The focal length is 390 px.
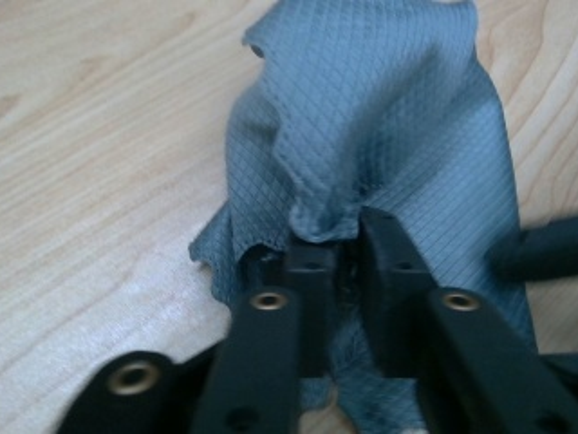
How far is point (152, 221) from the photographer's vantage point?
13.5 centimetres

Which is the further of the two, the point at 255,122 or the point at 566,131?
the point at 566,131

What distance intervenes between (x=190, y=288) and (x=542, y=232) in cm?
10.1

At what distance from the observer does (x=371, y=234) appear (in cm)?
8.7

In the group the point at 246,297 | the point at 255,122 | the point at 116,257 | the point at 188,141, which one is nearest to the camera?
the point at 246,297

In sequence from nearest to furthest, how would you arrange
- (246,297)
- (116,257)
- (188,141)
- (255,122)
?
(246,297), (255,122), (116,257), (188,141)

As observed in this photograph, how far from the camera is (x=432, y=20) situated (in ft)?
0.328

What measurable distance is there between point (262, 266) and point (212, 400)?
0.165ft

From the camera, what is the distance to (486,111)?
0.431 ft

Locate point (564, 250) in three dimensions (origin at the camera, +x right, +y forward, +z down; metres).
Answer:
(0.077, 0.106, 0.009)

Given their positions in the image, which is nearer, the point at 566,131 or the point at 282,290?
the point at 282,290

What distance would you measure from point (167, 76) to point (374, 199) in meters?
0.108

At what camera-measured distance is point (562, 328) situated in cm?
11.9

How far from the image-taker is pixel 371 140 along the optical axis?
0.334ft

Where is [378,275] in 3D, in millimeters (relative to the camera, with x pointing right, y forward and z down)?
(18, 76, 11)

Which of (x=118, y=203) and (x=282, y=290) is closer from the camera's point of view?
(x=282, y=290)

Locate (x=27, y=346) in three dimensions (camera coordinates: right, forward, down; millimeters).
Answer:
(-76, 116, 38)

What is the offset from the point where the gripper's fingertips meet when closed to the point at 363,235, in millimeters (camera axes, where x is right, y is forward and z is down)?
(4, -22, -3)

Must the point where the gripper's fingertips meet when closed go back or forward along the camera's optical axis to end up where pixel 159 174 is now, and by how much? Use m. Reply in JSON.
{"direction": "forward", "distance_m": 0.031}

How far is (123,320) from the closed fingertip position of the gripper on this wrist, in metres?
0.068

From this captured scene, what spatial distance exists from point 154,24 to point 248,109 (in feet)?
0.355

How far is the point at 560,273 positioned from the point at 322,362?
3.19 inches

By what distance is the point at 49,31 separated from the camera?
179 millimetres

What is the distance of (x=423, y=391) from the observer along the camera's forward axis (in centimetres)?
7.0

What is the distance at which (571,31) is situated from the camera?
18.5 cm

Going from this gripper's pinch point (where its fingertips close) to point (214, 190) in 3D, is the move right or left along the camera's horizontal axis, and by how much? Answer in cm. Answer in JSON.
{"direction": "left", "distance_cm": 4.0}
